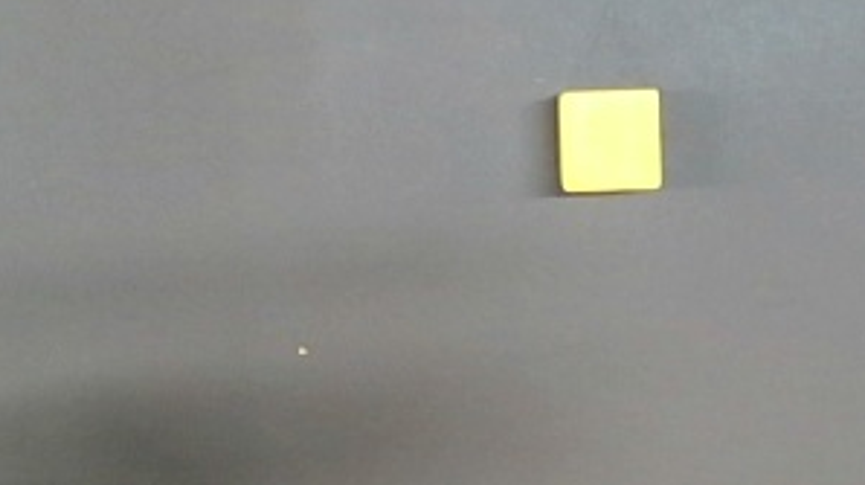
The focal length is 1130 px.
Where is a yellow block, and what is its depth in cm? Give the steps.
Location: (608, 126)
Edges: (558, 140), (660, 140)
Size in the image = 660 - 558 = 102 px
Real size: about 5.1 cm
Distance from the camera = focal length * real size / size in the image = 1130 * 5.1 / 102 = 56.5 cm
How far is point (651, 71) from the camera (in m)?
0.595
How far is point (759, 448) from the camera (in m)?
0.618
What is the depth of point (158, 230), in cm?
61.0
